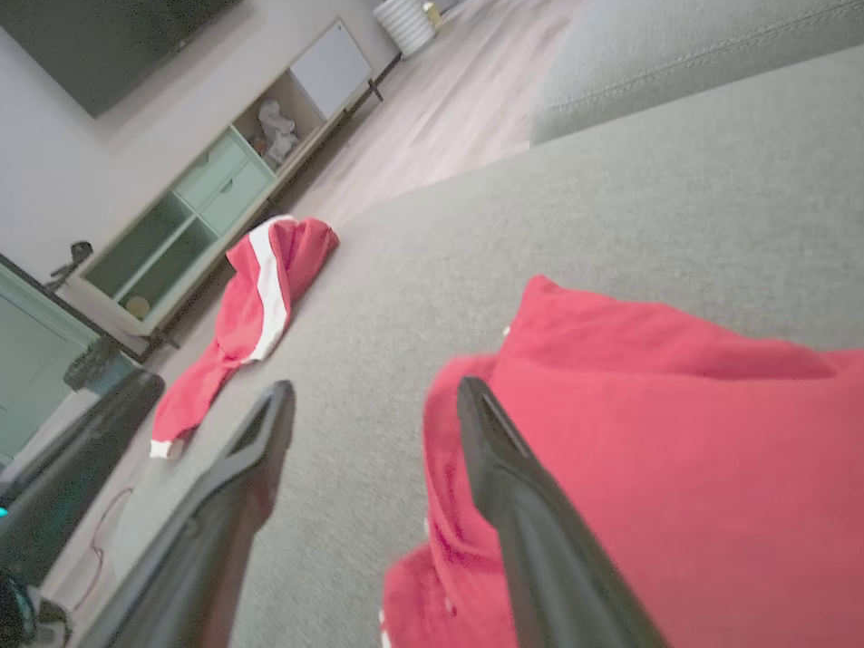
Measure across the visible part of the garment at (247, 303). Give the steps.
True size ≈ 27.5 cm
Edges: (154, 456), (298, 222)
Size in the image = sqrt((298 - 154)^2 + (456 - 222)^2) = 275 px
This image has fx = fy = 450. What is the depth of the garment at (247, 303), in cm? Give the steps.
Depth = focal length * true size / size in the image = 450 * 27.5 / 275 = 45.0 cm
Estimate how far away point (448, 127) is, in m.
1.659
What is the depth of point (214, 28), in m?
2.372
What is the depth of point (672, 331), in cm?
14.5
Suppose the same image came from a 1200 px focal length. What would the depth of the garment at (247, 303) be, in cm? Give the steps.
Depth = focal length * true size / size in the image = 1200 * 27.5 / 275 = 120.0 cm
